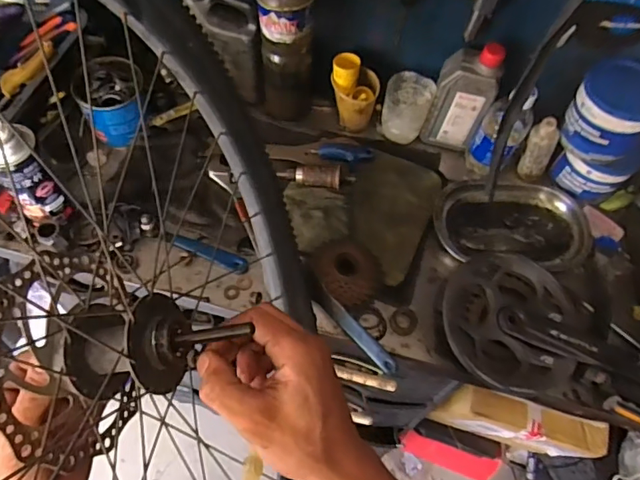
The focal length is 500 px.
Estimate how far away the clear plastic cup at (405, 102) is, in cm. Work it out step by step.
Opposite edges: (418, 73), (391, 141)
True span ~ 11.4 cm
Apparent span = sqrt((418 - 391)**2 + (141 - 73)**2) = 73 px
Depth = focal length * true span / apparent span = 500 * 11.4 / 73 = 78.1 cm
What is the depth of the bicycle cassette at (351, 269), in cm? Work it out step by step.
Opposite edges: (320, 244), (372, 301)
True span ~ 10.4 cm
Apparent span = sqrt((372 - 320)**2 + (301 - 244)**2) = 77 px
Depth = focal length * true span / apparent span = 500 * 10.4 / 77 = 67.5 cm
